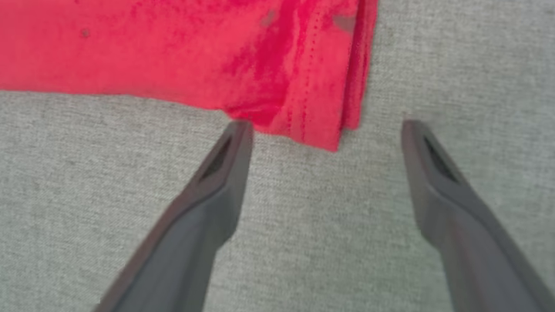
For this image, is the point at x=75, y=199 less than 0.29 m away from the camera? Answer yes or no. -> yes
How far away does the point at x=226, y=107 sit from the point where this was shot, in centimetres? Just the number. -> 14.7
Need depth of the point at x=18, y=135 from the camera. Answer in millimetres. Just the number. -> 176
